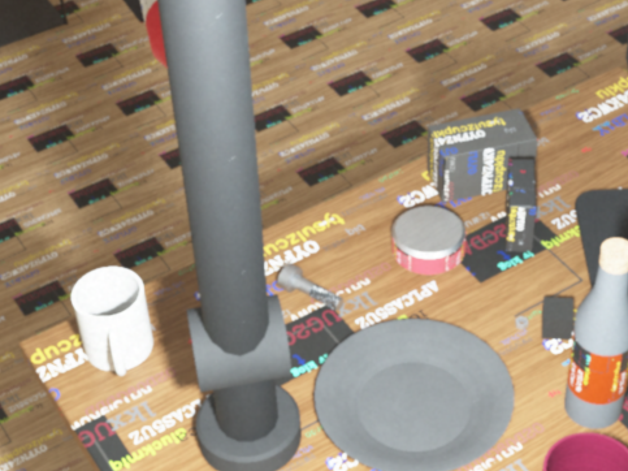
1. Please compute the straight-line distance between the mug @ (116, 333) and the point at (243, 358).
0.7 ft
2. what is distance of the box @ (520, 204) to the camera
5.0 ft
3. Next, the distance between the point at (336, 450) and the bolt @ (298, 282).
0.7 ft
